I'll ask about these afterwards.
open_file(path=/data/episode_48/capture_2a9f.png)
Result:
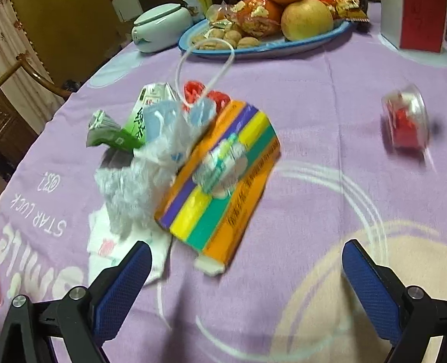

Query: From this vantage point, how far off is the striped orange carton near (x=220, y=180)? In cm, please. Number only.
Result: 15.0
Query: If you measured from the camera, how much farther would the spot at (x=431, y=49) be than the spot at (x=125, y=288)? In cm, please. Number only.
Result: 14.1
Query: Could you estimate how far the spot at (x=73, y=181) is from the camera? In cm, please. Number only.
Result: 25.3
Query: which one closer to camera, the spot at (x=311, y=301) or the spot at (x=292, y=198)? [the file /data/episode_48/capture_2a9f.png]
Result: spot at (x=311, y=301)
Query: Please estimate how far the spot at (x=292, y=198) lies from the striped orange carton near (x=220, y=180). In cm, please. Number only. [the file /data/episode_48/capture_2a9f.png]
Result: 5.4
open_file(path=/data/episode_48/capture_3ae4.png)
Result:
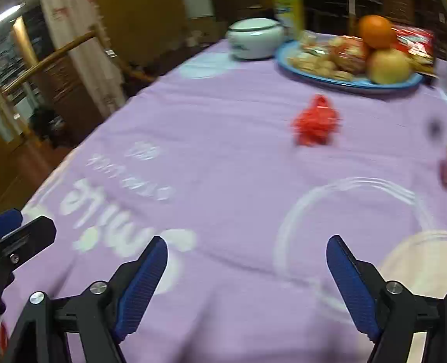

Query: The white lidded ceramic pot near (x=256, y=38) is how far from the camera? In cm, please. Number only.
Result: 46.4
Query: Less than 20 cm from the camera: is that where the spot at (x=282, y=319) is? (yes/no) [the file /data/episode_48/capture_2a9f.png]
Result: yes
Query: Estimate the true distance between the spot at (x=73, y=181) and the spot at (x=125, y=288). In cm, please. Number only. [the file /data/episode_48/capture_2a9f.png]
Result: 22.2
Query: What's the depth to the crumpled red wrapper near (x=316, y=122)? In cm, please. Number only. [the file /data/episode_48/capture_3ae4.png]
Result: 25.2
